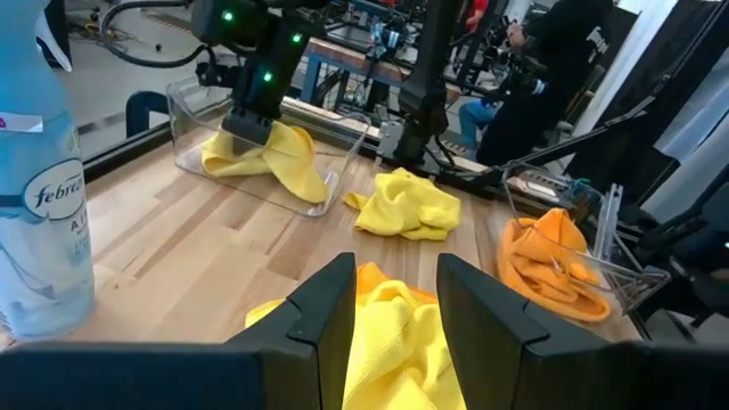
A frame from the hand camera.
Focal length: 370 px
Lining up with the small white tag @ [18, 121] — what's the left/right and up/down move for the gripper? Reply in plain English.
That's 0.192 meters to the left and 0.033 meters up.
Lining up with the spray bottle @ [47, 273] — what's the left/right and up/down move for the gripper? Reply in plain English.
That's 0.223 meters to the left and 0.068 meters down.
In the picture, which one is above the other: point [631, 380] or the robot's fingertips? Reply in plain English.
In the picture, the robot's fingertips are above point [631, 380].
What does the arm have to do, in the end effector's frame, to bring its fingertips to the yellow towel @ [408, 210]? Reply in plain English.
In the end effector's own frame, reaching the yellow towel @ [408, 210] takes a move of 0.046 meters to the right, 0.124 meters down and 0.392 meters forward.
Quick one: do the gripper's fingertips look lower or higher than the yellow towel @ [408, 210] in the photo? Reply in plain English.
In the photo, the gripper's fingertips appear lower than the yellow towel @ [408, 210].
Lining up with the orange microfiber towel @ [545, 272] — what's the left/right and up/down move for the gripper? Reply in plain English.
That's 0.221 meters to the right and 0.187 meters down.
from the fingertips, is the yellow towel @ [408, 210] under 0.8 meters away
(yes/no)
Yes
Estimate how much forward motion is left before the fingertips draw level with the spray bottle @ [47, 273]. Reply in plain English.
I'd say 0.115 meters.
